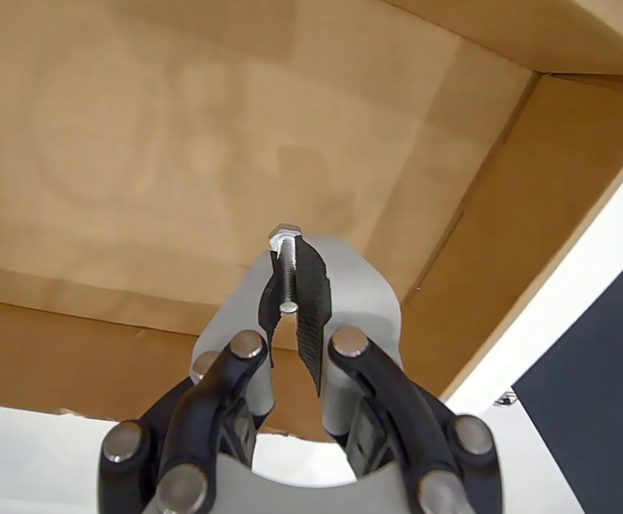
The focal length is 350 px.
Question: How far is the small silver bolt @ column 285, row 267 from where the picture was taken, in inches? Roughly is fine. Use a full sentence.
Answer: The estimated depth of the small silver bolt @ column 285, row 267 from the camera is 5 in.

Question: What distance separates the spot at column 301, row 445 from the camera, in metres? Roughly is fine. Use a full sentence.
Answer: The camera sees the spot at column 301, row 445 at a depth of 0.34 m.

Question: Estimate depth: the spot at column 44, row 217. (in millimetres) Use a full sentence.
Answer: The spot at column 44, row 217 is at a depth of 175 mm.

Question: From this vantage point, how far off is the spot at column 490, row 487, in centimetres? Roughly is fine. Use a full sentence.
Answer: In camera coordinates, the spot at column 490, row 487 has a depth of 6 cm.

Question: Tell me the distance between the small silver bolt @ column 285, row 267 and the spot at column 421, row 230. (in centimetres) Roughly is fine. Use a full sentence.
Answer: The distance from the small silver bolt @ column 285, row 267 to the spot at column 421, row 230 is 10 cm.

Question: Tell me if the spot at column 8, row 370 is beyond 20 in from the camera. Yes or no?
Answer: No.

